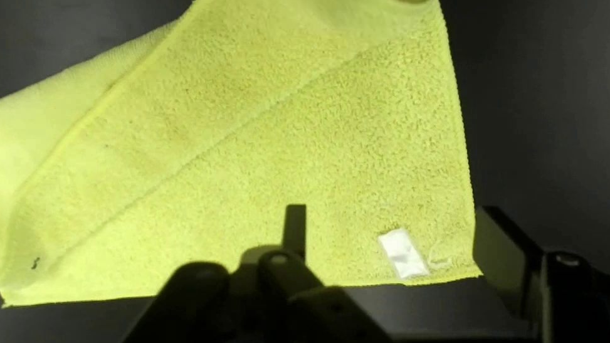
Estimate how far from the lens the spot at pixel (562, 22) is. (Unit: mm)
Around 214 millimetres.

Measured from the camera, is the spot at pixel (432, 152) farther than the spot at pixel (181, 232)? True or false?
False

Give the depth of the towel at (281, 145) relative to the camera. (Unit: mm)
Maybe 260 millimetres.

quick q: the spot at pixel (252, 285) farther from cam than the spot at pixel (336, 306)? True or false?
True

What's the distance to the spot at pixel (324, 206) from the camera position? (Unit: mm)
The spot at pixel (324, 206) sits about 274 millimetres away.

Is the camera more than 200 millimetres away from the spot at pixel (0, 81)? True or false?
True

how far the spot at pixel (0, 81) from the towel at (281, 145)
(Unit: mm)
Approximately 187 millimetres.

